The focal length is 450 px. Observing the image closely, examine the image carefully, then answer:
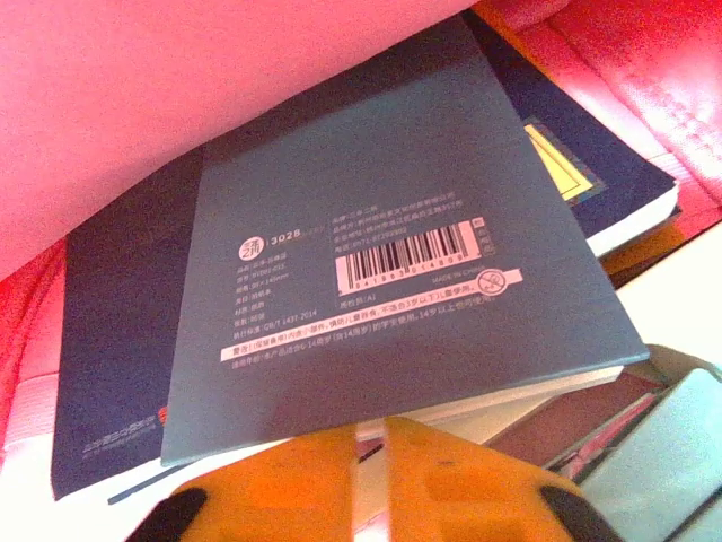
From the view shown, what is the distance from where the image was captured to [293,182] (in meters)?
0.130

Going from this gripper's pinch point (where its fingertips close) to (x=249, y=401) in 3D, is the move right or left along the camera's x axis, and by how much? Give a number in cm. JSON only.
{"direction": "left", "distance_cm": 2.6}

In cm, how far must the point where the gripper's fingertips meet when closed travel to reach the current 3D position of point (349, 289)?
3.3

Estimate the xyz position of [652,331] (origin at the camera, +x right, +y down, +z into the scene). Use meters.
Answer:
(0.065, 0.012, 0.098)

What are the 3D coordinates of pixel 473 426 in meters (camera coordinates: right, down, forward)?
(0.026, 0.035, 0.103)

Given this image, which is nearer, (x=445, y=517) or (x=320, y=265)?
(x=445, y=517)

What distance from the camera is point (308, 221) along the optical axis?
4.71 inches

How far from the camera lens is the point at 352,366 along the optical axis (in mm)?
94

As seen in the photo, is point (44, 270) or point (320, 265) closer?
point (320, 265)

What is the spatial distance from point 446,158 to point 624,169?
48 millimetres

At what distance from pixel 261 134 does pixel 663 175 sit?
0.118 m

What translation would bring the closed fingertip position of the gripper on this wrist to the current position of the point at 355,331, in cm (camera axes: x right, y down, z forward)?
(-0.3, -2.2, 0.5)

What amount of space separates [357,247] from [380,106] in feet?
0.173

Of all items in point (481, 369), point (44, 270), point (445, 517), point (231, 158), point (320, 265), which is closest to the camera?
point (445, 517)

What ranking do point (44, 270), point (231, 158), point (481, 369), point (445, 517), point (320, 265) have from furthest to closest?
point (44, 270)
point (231, 158)
point (320, 265)
point (481, 369)
point (445, 517)

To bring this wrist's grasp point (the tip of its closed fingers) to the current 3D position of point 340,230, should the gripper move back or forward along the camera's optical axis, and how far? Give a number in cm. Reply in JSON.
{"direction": "forward", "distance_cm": 2.1}

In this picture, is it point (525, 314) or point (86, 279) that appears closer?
point (525, 314)

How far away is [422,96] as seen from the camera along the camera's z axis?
13.3cm

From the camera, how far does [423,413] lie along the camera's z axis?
0.091 meters

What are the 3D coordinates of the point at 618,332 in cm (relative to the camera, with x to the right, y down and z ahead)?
(4.7, 1.0, 8.1)

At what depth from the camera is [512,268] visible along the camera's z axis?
3.71 inches

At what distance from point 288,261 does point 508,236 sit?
0.054 meters

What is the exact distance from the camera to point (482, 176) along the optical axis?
11.0cm

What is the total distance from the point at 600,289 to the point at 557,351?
0.016m

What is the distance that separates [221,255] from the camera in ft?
0.406

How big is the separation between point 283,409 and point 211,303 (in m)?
0.038

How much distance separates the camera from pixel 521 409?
102mm
